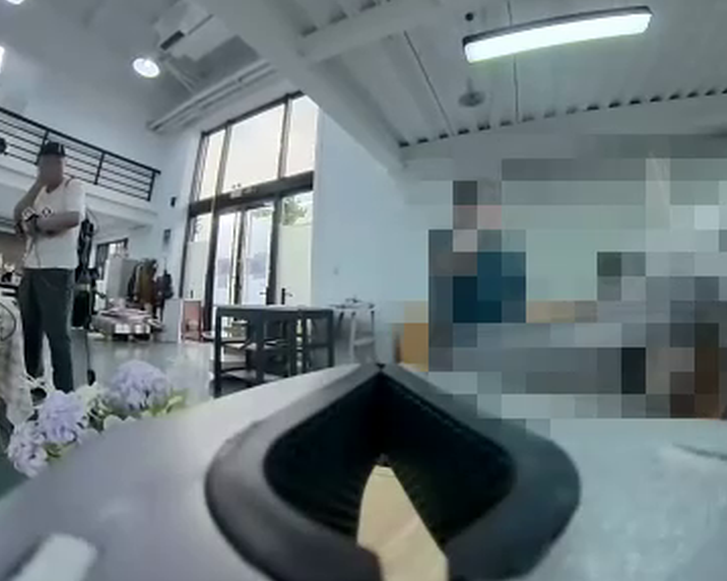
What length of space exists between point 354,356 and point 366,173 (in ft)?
7.12

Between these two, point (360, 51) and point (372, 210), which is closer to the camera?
point (360, 51)

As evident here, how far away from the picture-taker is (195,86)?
15.722ft

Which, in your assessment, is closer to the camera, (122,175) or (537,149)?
(537,149)

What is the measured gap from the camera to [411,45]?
67.38 inches

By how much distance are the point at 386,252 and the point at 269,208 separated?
2248 millimetres

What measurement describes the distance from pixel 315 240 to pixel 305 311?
1.58 metres

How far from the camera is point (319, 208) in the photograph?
3.89 m

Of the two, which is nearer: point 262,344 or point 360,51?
point 360,51

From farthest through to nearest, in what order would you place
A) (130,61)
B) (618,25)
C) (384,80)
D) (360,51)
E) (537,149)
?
1. (130,61)
2. (537,149)
3. (384,80)
4. (360,51)
5. (618,25)

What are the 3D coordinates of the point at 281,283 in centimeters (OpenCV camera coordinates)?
(-118.0, -8.0, 439.8)

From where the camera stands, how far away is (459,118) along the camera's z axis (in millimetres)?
2699

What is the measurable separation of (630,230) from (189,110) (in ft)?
24.91

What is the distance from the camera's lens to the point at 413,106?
2.51 metres

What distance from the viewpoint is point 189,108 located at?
5077 mm

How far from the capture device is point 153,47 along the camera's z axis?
392.8 centimetres

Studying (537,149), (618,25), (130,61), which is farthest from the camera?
(130,61)

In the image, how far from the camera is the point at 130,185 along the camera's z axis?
545.6cm

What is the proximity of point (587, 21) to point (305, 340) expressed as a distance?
3.12 meters

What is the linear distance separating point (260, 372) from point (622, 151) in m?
4.06

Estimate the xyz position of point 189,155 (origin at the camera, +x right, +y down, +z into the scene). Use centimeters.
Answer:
(-368.8, -265.0, 549.6)

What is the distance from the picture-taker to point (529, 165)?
2903mm

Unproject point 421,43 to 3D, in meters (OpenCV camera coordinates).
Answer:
(0.413, -1.718, 1.683)
